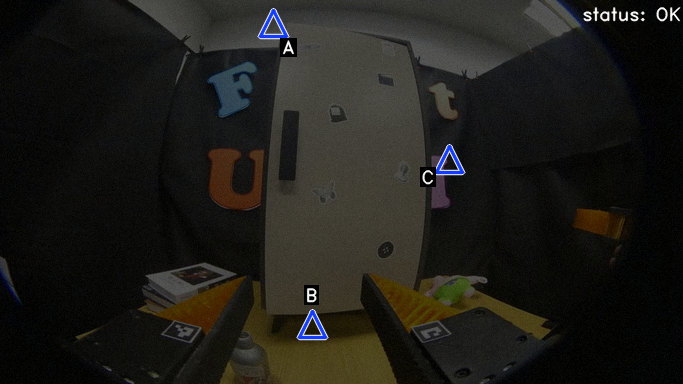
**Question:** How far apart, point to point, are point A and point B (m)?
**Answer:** 2.087 m

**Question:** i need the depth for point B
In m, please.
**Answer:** 0.560 m

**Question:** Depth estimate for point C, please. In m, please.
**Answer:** 1.129 m

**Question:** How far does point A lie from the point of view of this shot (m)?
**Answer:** 1.192 m

